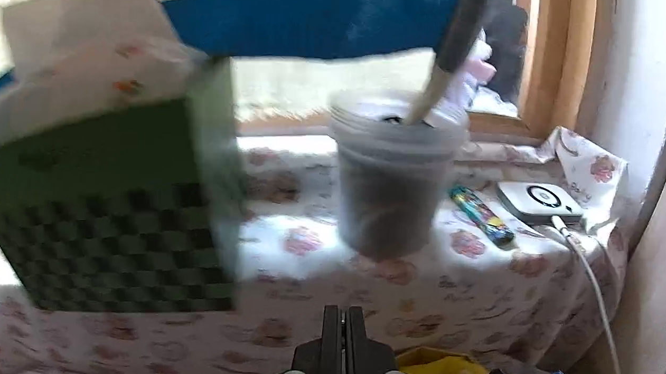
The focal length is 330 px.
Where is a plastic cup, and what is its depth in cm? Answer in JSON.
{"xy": [393, 168], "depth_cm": 19.4}
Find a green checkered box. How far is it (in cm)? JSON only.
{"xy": [112, 210], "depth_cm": 13.2}
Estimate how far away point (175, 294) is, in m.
0.174
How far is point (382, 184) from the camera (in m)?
0.203
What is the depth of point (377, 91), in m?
0.205
